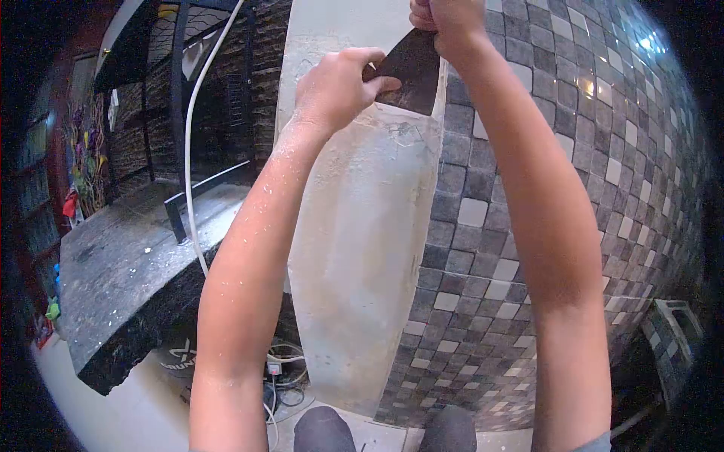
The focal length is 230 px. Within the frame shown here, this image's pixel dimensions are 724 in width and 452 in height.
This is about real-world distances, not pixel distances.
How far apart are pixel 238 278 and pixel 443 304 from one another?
1.095 feet

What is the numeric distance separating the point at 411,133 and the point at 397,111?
0.036 metres

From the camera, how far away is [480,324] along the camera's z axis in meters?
0.366

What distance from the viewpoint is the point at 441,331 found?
0.400m

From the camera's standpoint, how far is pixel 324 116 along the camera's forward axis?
17.9 centimetres

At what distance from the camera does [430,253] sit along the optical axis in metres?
0.345

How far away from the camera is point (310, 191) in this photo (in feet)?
1.222

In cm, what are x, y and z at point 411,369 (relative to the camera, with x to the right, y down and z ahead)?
(11.8, 34.3, 47.9)

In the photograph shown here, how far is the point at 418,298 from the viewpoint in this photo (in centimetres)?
38.5

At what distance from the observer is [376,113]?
296 mm

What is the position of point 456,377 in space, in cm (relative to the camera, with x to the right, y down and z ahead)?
(22.7, 36.4, 44.8)

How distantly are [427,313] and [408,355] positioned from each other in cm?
15.0

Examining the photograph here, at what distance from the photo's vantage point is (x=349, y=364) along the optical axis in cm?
55.6

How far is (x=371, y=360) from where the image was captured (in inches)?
20.26

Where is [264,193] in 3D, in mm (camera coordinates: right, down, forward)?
(-77, -27, 167)
